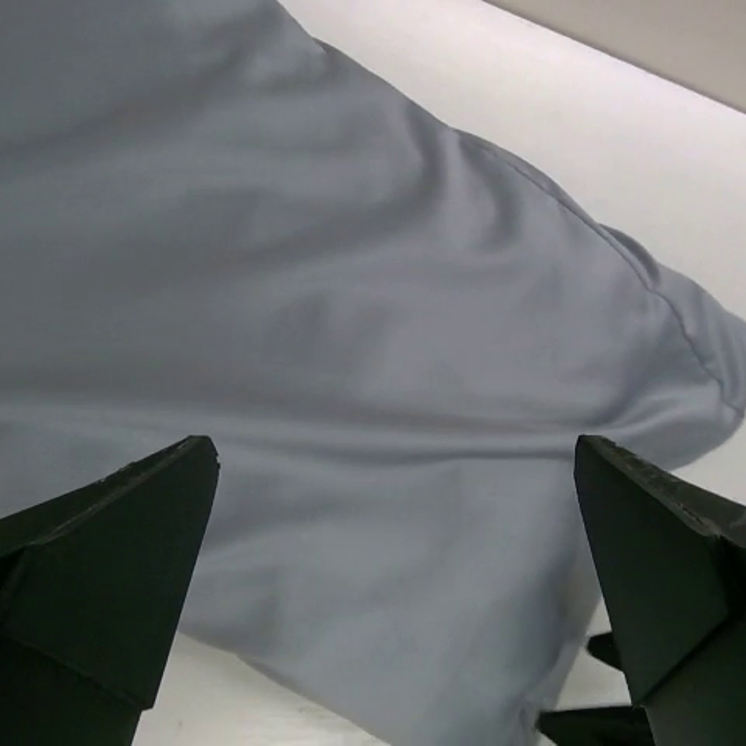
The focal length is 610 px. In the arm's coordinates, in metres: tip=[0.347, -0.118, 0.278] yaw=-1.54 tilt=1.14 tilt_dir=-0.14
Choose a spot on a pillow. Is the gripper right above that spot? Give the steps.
Pillow: at (190, 226)
Spot straight below the gripper: (283, 486)
Error right in the image ≈ -0.056 m
Error up in the image ≈ 0.138 m
Image right, in the arm's axes = (cos(yaw), sin(yaw)) = (cos(-1.54), sin(-1.54)) = (0.031, -1.000)
Image up, in the arm's axes = (-sin(yaw), cos(yaw)) = (1.000, 0.031)
Move = error right * image right + error up * image up = -0.056 * (0.031, -1.000) + 0.138 * (1.000, 0.031) = (0.136, 0.060) m
Target = tip + move = (0.347, -0.118) + (0.136, 0.060) = (0.483, -0.058) m
Distance to move = sqrt(0.136^2 + 0.060^2) = 0.149 m
Lined up (within 0.02 m)? 0.149 >= 0.02, so no
